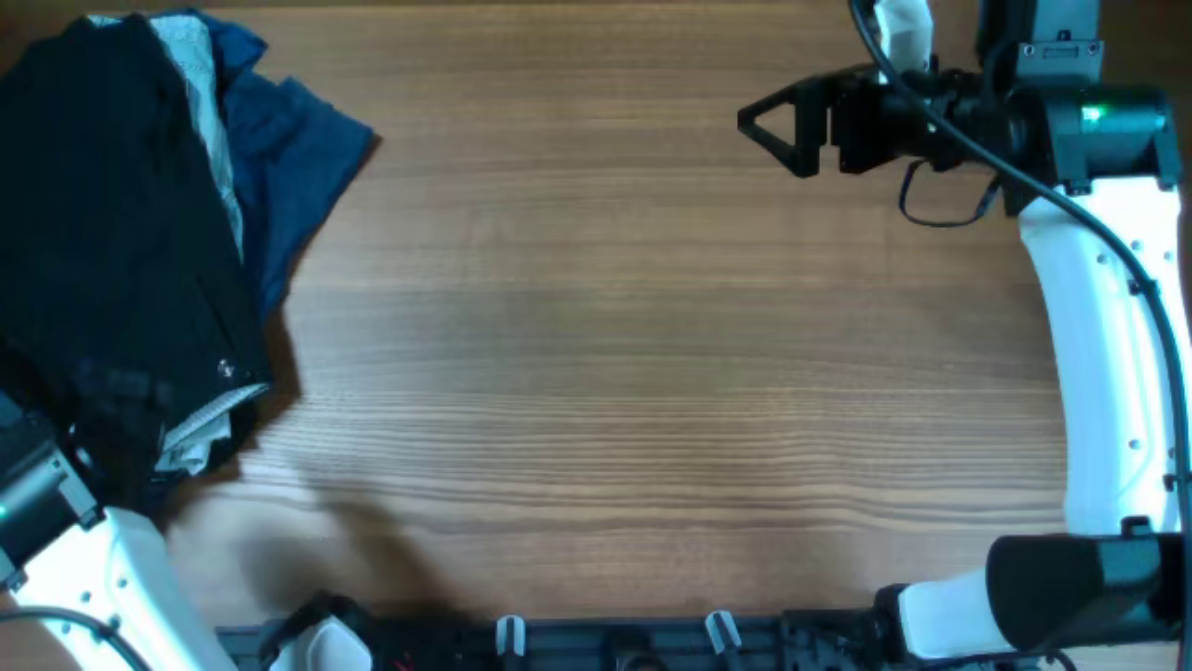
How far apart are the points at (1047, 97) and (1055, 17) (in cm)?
6.6
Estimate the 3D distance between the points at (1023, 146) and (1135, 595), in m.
0.230
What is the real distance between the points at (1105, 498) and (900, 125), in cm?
27.2
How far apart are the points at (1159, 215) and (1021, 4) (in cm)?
14.9
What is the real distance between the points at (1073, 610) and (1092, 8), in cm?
32.5
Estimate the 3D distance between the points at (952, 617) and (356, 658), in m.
0.446
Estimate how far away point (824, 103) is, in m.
0.571
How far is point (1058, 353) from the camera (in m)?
0.458
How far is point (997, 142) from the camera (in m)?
0.466
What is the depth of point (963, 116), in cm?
53.3
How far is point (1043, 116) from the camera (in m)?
0.441
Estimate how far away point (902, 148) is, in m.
0.578
